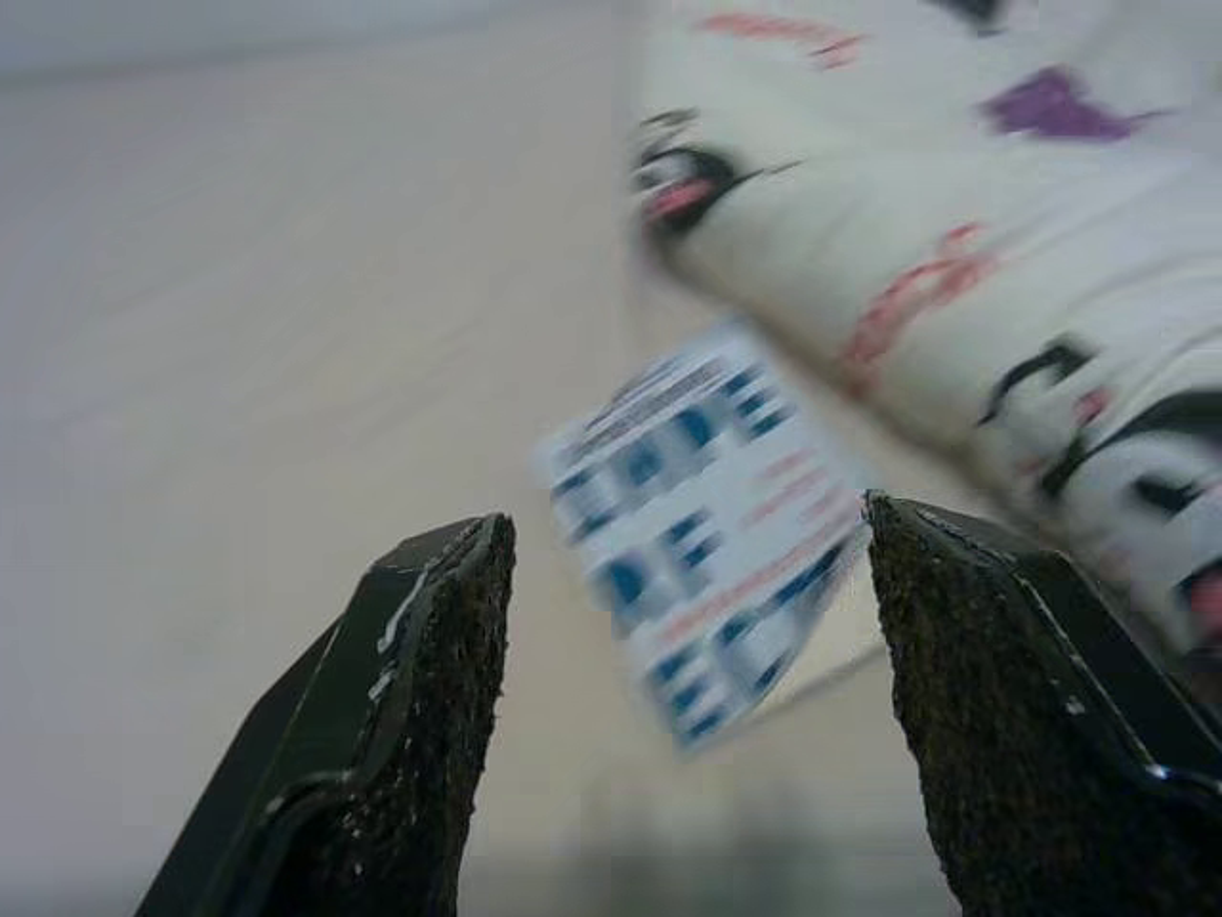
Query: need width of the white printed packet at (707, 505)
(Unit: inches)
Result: 5.4 inches
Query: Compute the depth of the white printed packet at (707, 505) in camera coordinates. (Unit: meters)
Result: 0.387 meters
